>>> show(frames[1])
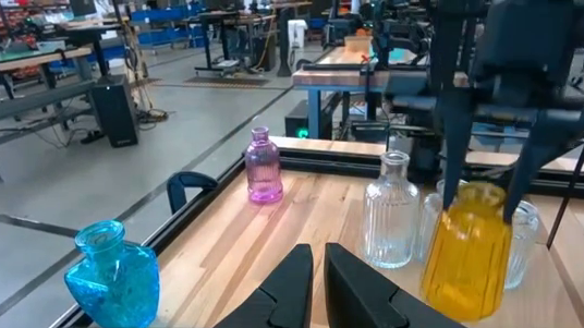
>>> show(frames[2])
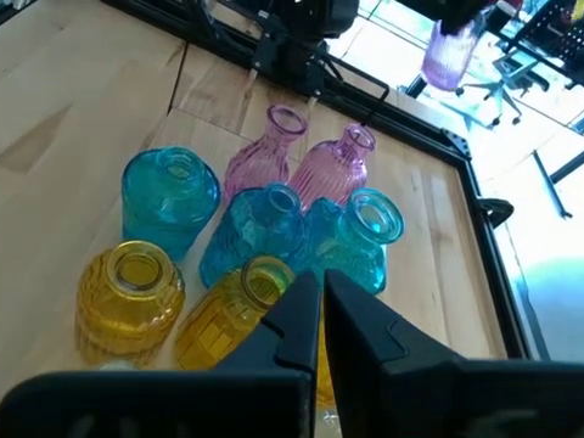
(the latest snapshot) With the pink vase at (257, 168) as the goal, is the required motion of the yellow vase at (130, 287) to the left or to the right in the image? right
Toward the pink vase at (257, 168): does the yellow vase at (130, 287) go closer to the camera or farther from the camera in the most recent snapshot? farther
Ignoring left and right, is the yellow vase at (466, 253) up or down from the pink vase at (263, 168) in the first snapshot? down
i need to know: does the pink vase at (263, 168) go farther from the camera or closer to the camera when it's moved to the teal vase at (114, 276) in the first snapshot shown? closer
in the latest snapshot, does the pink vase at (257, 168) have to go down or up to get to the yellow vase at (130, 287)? down
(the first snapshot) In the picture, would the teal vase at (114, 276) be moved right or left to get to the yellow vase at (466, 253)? right
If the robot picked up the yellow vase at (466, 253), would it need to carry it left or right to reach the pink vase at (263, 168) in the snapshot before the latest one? left
